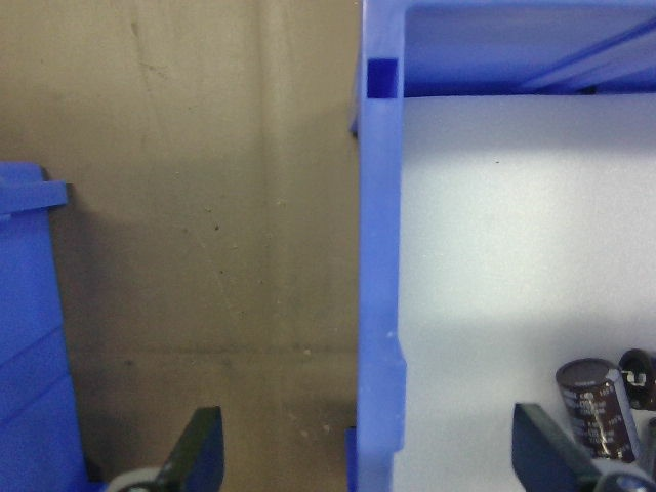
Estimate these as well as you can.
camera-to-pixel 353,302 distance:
277 mm
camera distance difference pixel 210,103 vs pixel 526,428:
125 mm
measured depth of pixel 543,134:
239 mm
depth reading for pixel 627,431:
226 mm
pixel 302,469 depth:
295 mm
